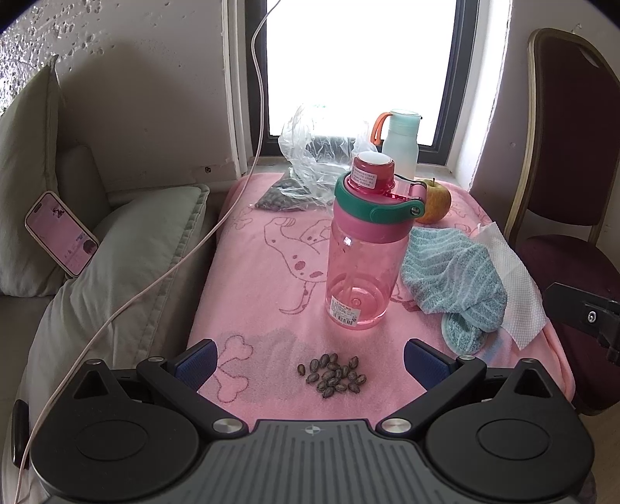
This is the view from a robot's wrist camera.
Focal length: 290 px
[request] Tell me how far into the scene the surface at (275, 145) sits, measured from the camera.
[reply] around 61.9 cm
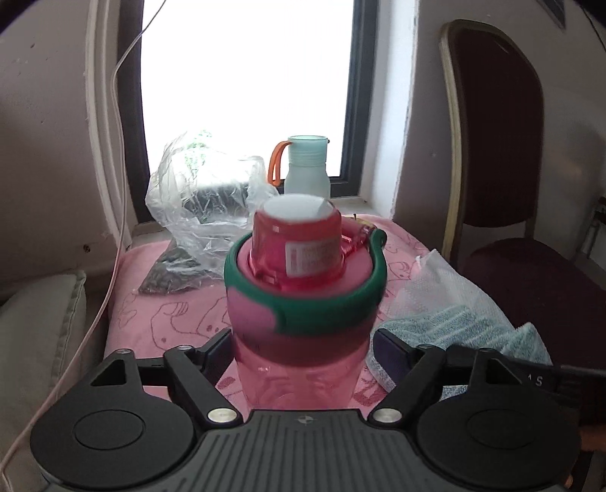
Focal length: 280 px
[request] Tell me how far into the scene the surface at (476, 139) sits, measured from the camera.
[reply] around 40.2 cm
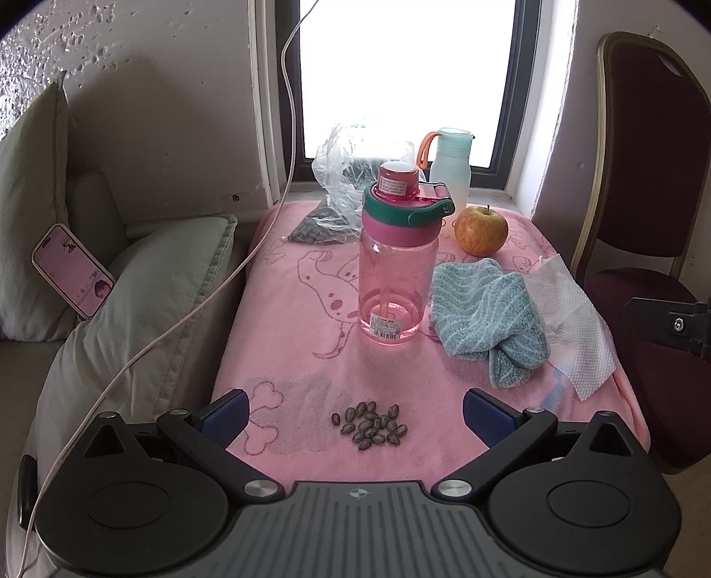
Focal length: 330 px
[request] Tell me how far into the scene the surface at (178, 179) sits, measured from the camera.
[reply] around 50.6 cm
